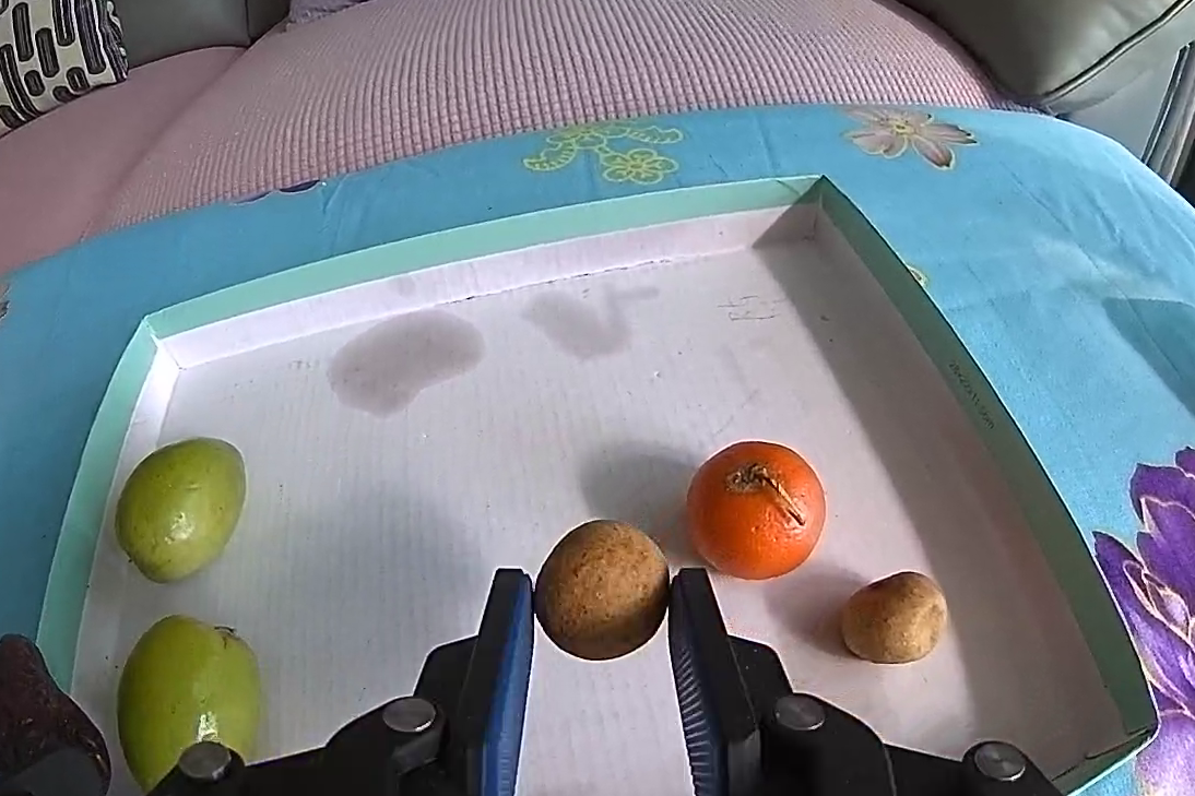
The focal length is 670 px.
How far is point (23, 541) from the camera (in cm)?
19.5
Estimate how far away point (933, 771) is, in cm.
7.0
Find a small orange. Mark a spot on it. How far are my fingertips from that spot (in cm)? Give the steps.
Where the fingertips would meet: pixel (598, 601), depth ≈ 12.9 cm
Small orange: pixel (757, 506), depth ≈ 15.1 cm
Forward = object depth − fingertip depth = 15.1 − 12.9 = 2.2 cm
Right of the fingertips ≈ 3.7 cm
Down from the fingertips ≈ -1.6 cm
Total distance = √(forward² + right² + down²) = √(2.2² + 3.7² + (-1.6)²) = 4.6 cm
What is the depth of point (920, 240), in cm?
25.3
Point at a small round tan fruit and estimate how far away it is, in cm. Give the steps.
Location: (605, 574)
Opposite edges: (593, 660), (611, 521)
Size in the image = √((611 − 593)² + (660 − 521)²) = 140 px
Real size ≈ 2.6 cm
Distance = focal length × real size / size in the image = 670 × 2.6 / 140 = 12.4 cm
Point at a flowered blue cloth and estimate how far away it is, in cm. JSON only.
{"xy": [1097, 304], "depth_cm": 22.1}
